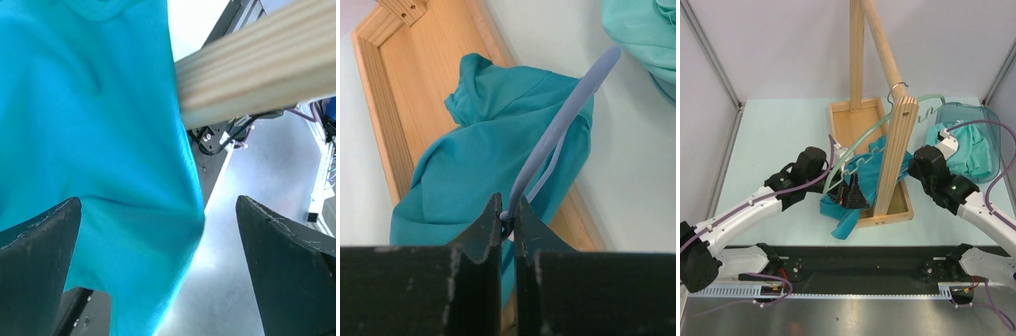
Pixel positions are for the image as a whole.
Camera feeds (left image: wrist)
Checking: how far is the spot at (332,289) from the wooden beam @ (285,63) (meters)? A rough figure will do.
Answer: approx. 0.09 m
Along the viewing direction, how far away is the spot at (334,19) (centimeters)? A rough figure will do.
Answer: approx. 10 cm
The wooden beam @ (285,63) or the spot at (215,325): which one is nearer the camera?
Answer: the wooden beam @ (285,63)
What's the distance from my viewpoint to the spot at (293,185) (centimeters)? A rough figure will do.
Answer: approx. 71 cm
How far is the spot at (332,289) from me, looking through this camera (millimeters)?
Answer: approx. 67 mm
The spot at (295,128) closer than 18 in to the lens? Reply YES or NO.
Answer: NO
